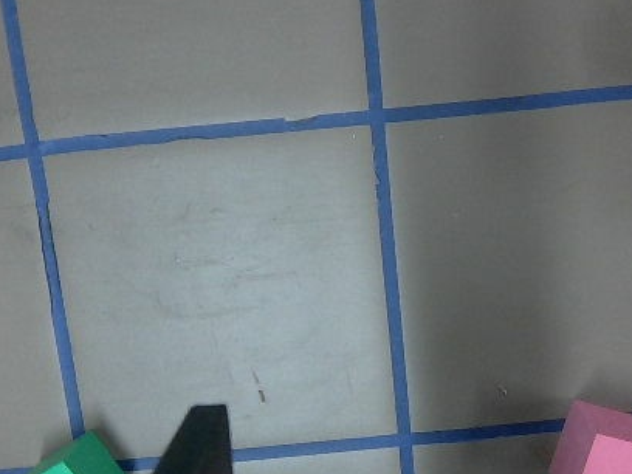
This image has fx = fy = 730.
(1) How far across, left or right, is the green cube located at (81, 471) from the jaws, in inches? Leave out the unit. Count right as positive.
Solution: -9
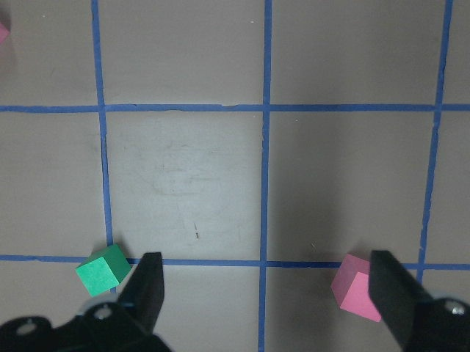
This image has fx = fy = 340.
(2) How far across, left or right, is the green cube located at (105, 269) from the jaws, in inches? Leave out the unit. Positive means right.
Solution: -8
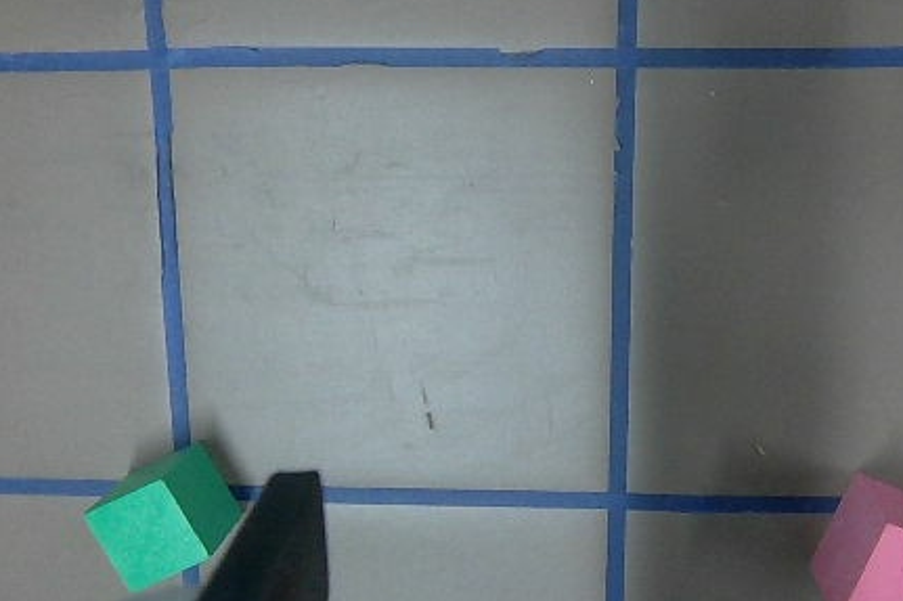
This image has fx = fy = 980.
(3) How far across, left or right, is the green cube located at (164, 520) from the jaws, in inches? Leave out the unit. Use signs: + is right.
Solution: -8
